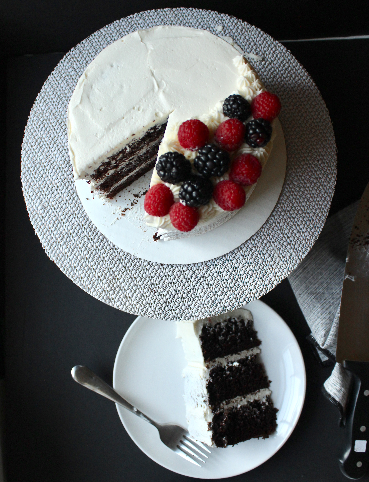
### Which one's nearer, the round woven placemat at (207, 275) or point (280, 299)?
The round woven placemat at (207, 275).

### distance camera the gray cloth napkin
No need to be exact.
56 cm.

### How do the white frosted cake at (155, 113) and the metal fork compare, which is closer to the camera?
The white frosted cake.

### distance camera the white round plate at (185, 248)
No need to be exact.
49 cm.

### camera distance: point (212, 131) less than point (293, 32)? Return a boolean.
True

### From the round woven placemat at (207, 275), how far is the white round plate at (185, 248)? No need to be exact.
3 cm.

